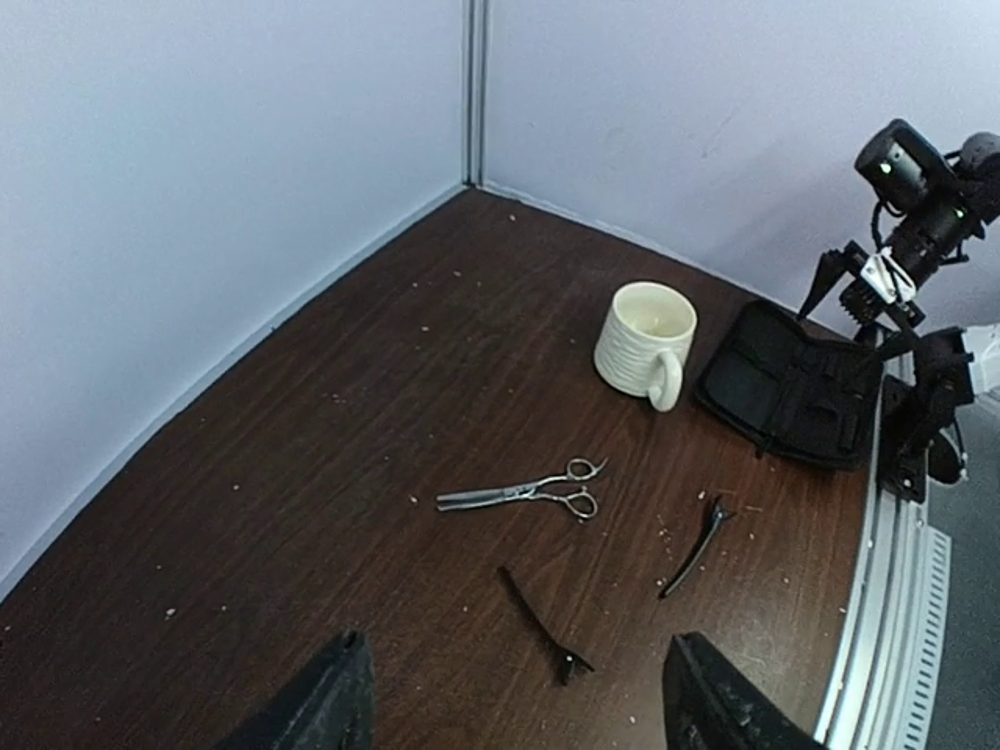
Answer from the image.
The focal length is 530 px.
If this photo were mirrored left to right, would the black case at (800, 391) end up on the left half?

yes

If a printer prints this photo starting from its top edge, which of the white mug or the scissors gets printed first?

the white mug

